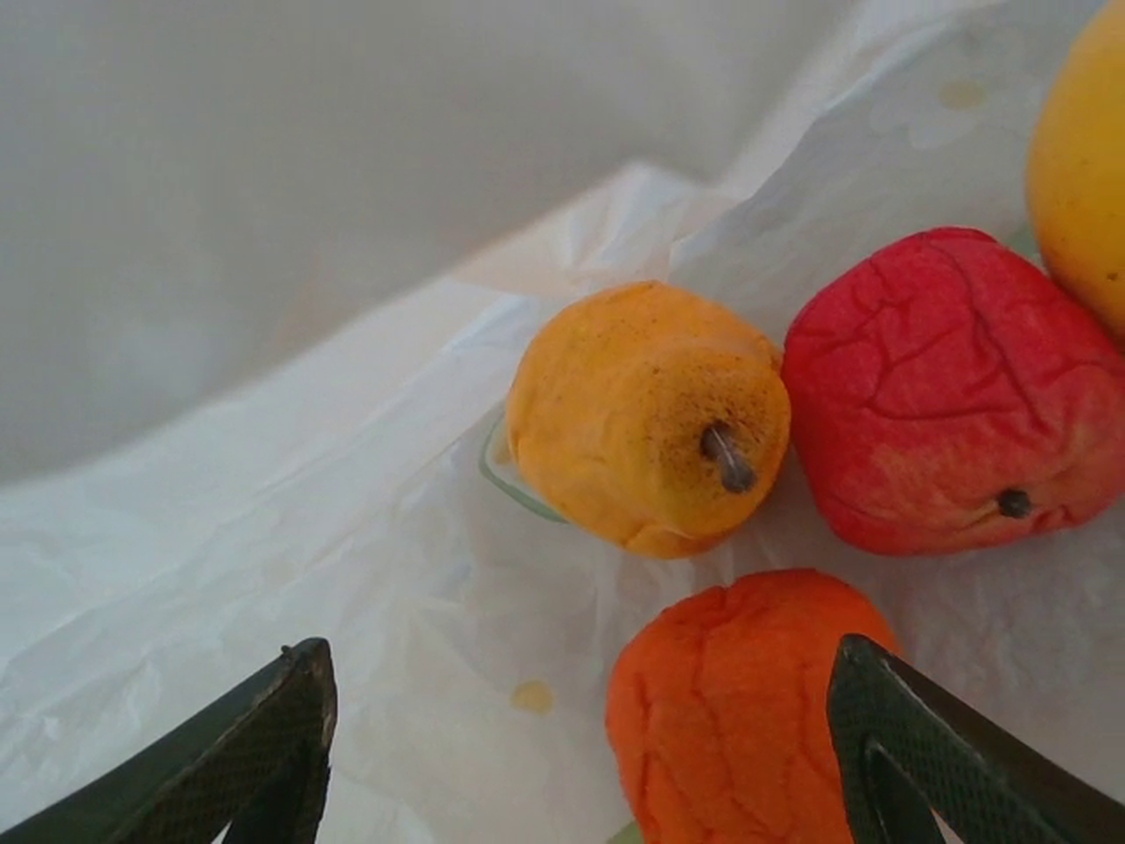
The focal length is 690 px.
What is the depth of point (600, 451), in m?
0.14
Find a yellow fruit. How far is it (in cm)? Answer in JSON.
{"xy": [1081, 160], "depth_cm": 10.7}
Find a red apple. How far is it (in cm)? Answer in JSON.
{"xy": [950, 396], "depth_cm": 11.6}
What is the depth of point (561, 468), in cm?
15.2
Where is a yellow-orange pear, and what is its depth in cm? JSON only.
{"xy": [644, 414], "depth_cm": 13.5}
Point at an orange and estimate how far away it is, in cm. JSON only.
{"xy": [737, 704], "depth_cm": 11.9}
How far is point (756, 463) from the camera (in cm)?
13.1
